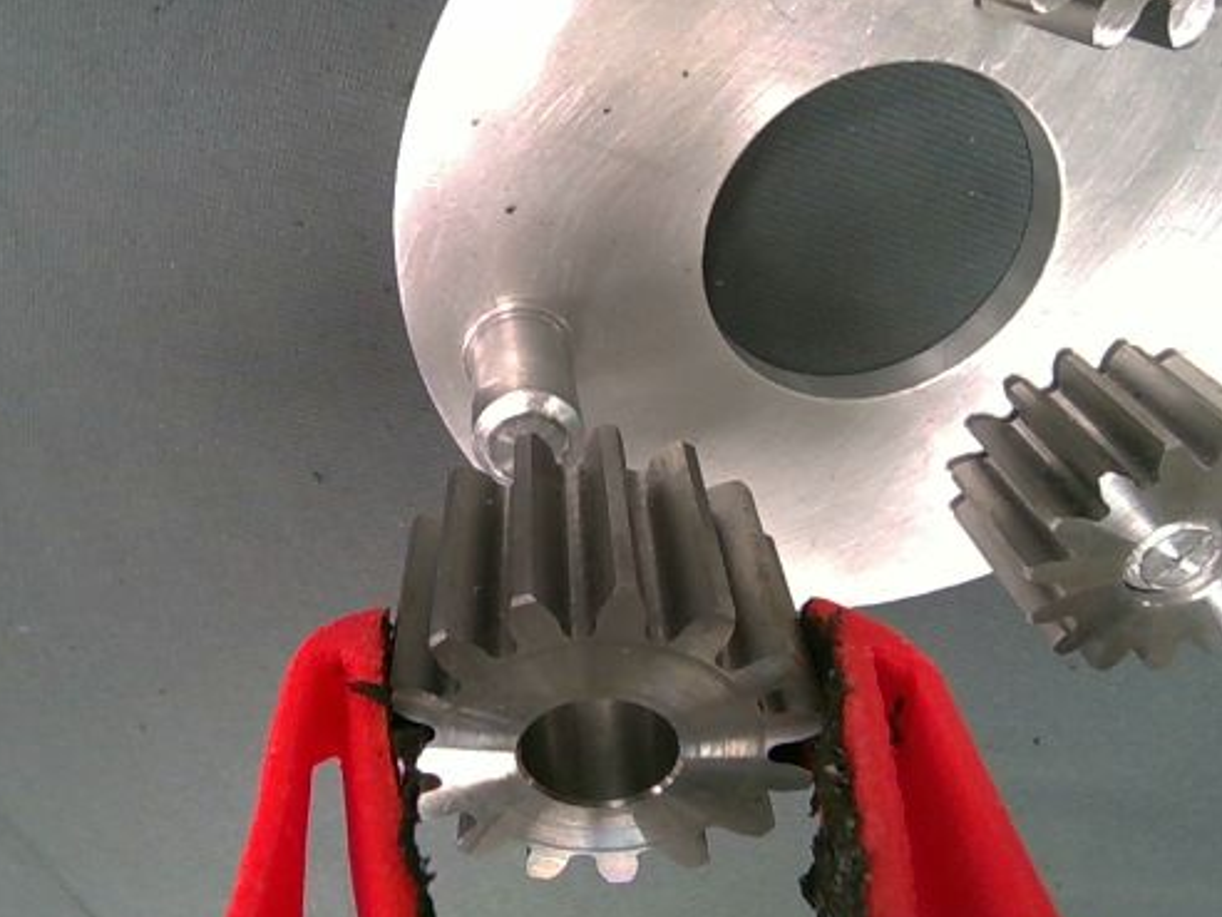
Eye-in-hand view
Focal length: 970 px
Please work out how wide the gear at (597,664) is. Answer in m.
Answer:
About 0.036 metres, judging by the image.
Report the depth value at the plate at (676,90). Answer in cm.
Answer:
12.6 centimetres, roughly.
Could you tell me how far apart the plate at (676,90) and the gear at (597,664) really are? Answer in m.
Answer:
Best guess: 0.078 metres.
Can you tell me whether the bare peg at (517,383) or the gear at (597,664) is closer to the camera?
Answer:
Closer: the gear
